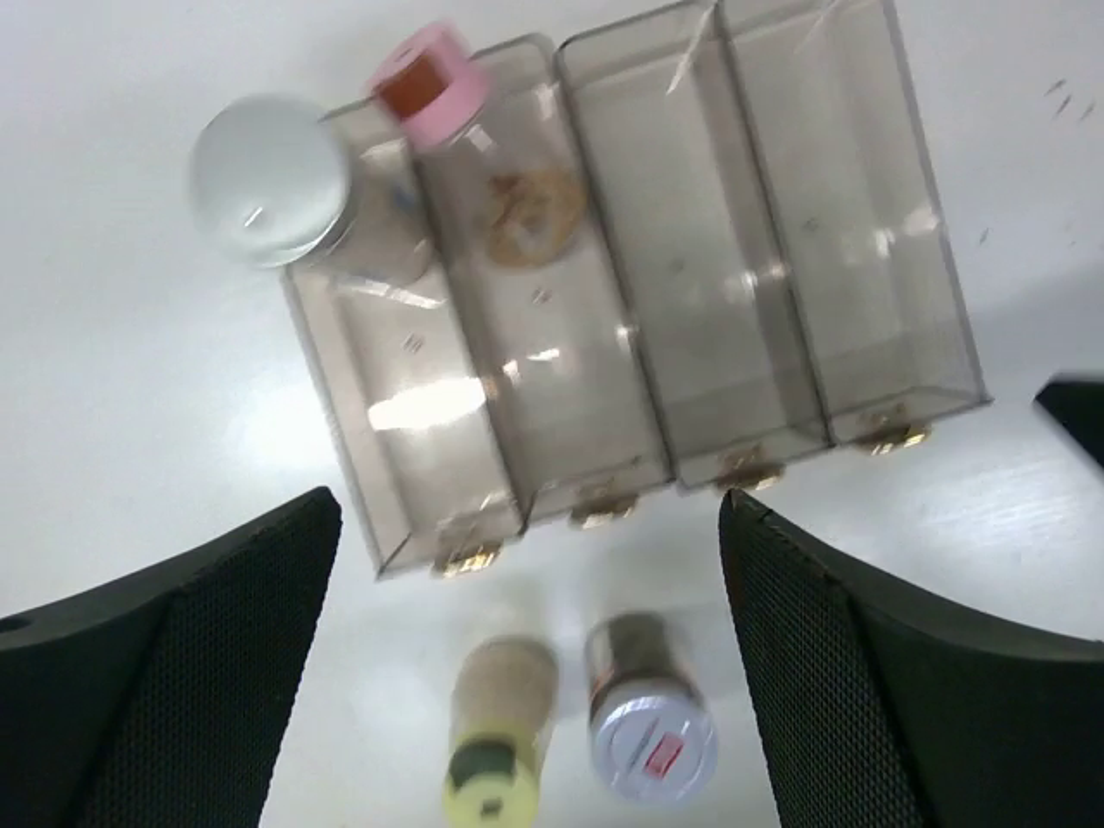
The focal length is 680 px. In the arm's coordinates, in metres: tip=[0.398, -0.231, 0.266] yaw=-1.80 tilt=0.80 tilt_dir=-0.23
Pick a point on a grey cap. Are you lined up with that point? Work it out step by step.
Grey cap: pixel (268, 176)
Where the gripper would land if lowered straight down: (542, 415)
Error right in the picture ≈ -0.096 m
Error up in the picture ≈ 0.095 m
Picture right, in the arm's axes = (cos(yaw), sin(yaw)) = (cos(-1.80), sin(-1.80)) = (-0.227, -0.974)
Picture up, in the arm's axes = (-sin(yaw), cos(yaw)) = (0.974, -0.227)
Move = error right * picture right + error up * picture up = -0.096 * (-0.227, -0.974) + 0.095 * (0.974, -0.227) = (0.114, 0.072) m
Goal = tip + move = (0.398, -0.231) + (0.114, 0.072) = (0.512, -0.159) m
Distance to move = sqrt(0.114^2 + 0.072^2) = 0.135 m
Lined up (within 0.02 m)? 0.135 >= 0.02, so no
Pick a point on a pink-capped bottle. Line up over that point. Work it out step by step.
Pink-capped bottle: pixel (426, 81)
Where the gripper would land if lowered straight down: (542, 415)
Error right in the picture ≈ -0.048 m
Error up in the picture ≈ 0.147 m
Picture right, in the arm's axes = (cos(yaw), sin(yaw)) = (cos(-1.80), sin(-1.80)) = (-0.227, -0.974)
Picture up, in the arm's axes = (-sin(yaw), cos(yaw)) = (0.974, -0.227)
Move = error right * picture right + error up * picture up = -0.048 * (-0.227, -0.974) + 0.147 * (0.974, -0.227) = (0.154, 0.013) m
Goal = tip + move = (0.398, -0.231) + (0.154, 0.013) = (0.552, -0.218) m
Distance to move = sqrt(0.154^2 + 0.013^2) = 0.155 m
Lined up before moving (within 0.02 m)? 0.155 >= 0.02, so no
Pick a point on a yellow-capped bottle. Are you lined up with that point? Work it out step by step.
Yellow-capped bottle: pixel (492, 759)
Where the gripper would land if lowered straight down: (542, 415)
Error right in the picture ≈ -0.022 m
Error up in the picture ≈ -0.157 m
Picture right, in the arm's axes = (cos(yaw), sin(yaw)) = (cos(-1.80), sin(-1.80)) = (-0.227, -0.974)
Picture up, in the arm's axes = (-sin(yaw), cos(yaw)) = (0.974, -0.227)
Move = error right * picture right + error up * picture up = -0.022 * (-0.227, -0.974) + (-0.157) * (0.974, -0.227) = (-0.148, 0.057) m
Goal = tip + move = (0.398, -0.231) + (-0.148, 0.057) = (0.250, -0.174) m
Distance to move = sqrt((-0.148)^2 + 0.057^2) = 0.159 m
Lined up (within 0.02 m)? 0.159 >= 0.02, so no
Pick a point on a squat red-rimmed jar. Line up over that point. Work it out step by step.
Squat red-rimmed jar: pixel (652, 740)
Where the gripper would land if lowered straight down: (542, 415)
Error right in the picture ≈ 0.055 m
Error up in the picture ≈ -0.151 m
Picture right, in the arm's axes = (cos(yaw), sin(yaw)) = (cos(-1.80), sin(-1.80)) = (-0.227, -0.974)
Picture up, in the arm's axes = (-sin(yaw), cos(yaw)) = (0.974, -0.227)
Move = error right * picture right + error up * picture up = 0.055 * (-0.227, -0.974) + (-0.151) * (0.974, -0.227) = (-0.160, -0.019) m
Goal = tip + move = (0.398, -0.231) + (-0.160, -0.019) = (0.238, -0.250) m
Distance to move = sqrt((-0.160)^2 + (-0.019)^2) = 0.161 m
Lined up before moving (within 0.02 m)? 0.161 >= 0.02, so no
